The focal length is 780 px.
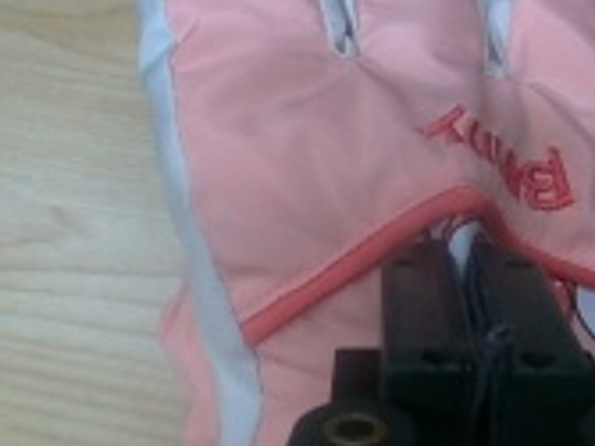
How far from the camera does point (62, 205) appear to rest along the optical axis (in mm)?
187

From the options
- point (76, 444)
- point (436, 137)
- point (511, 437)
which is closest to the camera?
point (511, 437)

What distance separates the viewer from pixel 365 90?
0.390 ft

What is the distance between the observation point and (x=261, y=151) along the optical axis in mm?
114

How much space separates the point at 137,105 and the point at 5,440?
0.084 m

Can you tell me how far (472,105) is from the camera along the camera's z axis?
0.389 feet

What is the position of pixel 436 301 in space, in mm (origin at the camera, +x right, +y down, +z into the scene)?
(17, 9, 90)

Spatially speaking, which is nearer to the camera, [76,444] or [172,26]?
[172,26]

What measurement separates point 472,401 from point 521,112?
62 mm

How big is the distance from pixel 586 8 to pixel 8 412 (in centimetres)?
14.0

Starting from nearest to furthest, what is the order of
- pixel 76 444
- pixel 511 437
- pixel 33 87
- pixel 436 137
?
1. pixel 511 437
2. pixel 436 137
3. pixel 76 444
4. pixel 33 87

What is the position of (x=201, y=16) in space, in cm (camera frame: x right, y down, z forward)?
(-1.5, -3.4, 13.1)

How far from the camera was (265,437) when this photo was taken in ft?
0.344

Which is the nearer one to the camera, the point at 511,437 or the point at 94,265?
the point at 511,437

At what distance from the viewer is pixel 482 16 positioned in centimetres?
13.7

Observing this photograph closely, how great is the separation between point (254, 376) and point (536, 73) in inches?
2.77

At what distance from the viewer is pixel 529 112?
0.411ft

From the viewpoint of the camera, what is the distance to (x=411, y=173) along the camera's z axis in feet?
0.366

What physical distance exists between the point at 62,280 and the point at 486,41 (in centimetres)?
10.5

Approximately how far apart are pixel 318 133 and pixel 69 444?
88 mm

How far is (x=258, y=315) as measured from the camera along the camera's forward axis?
10.8 centimetres

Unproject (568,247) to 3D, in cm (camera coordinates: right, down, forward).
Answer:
(4.1, 0.4, 11.4)

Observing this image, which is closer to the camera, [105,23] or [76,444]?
[76,444]
